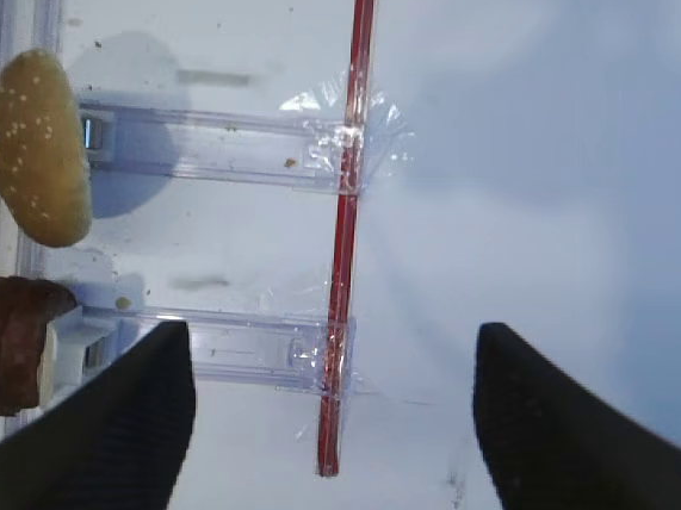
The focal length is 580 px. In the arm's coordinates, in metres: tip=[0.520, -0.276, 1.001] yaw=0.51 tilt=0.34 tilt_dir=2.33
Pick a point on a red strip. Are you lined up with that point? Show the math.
Red strip: at (357, 107)
Spot straight below the gripper: (362, 250)
Offset right in the picture ≈ -0.004 m
Offset up in the picture ≈ 0.077 m
Picture right, in the arm's axes = (cos(yaw), sin(yaw)) = (cos(0.51), sin(0.51)) = (0.873, 0.488)
Picture up, in the arm's axes = (-sin(yaw), cos(yaw)) = (-0.488, 0.873)
Move = offset right * picture right + offset up * picture up = -0.004 * (0.873, 0.488) + 0.077 * (-0.488, 0.873) = (-0.041, 0.065) m
New position = tip + move = (0.520, -0.276) + (-0.041, 0.065) = (0.479, -0.211) m
Distance to move = sqrt((-0.041)^2 + 0.065^2) = 0.077 m
Lined up (within 0.02 m)? 0.077 >= 0.02, so no
